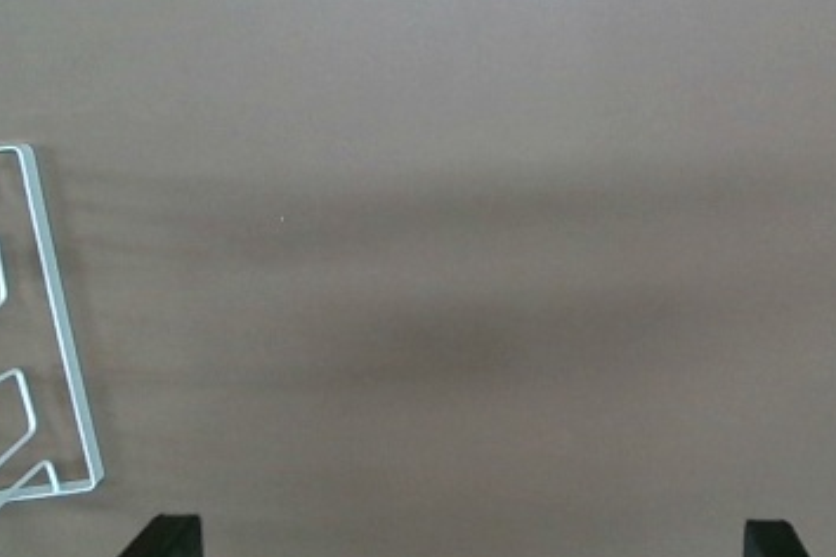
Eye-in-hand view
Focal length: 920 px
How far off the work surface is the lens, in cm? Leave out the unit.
55.6
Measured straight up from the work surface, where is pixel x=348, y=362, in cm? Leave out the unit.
0.0
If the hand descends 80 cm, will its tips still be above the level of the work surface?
No.
